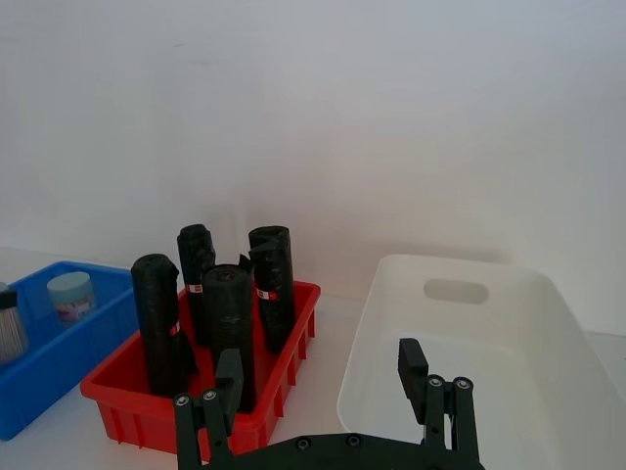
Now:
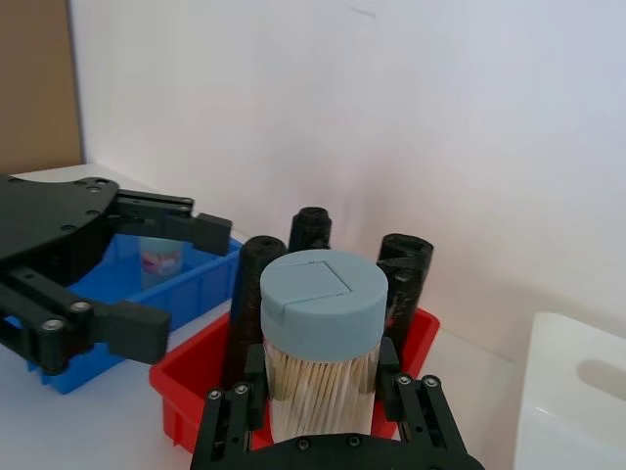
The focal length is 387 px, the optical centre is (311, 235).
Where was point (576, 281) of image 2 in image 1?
[412, 227]
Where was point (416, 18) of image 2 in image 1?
[238, 59]
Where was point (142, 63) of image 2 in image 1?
[13, 139]
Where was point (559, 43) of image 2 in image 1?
[341, 60]
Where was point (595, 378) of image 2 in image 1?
[436, 292]
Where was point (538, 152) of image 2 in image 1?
[355, 140]
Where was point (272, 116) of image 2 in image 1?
[148, 159]
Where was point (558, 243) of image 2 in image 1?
[390, 203]
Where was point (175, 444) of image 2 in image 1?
[120, 441]
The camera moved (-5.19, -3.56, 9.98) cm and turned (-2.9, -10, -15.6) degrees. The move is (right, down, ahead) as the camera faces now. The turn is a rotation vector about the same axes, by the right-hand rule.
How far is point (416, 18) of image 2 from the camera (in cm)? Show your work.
Same point in image 1: (238, 59)
Lens distortion: small
Corrected for the turn = (238, 59) rotated by (2.9, 10, 15.6) degrees = (358, 32)
Parallax in x = 358 − 416 = -58 px
Pixels from centre = 358 − 311 = 47 px
Depth = (focal length × move right − pixels from centre × move ahead) / parallax = (387 × (-5.19) − 47 × 9.98) / (-58) = (-2008.53 − 469.06) / (-58) = -2477.59 / (-58) = 42.7 cm
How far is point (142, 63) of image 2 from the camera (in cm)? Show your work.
Same point in image 1: (13, 139)
Lens distortion: small
Corrected for the turn = (13, 139) rotated by (2.9, 10, 15.6) degrees = (139, 67)
Parallax in y = 67 − 63 = 4 px, too small to triangulate
Depth by eye ≈ 65.1 cm
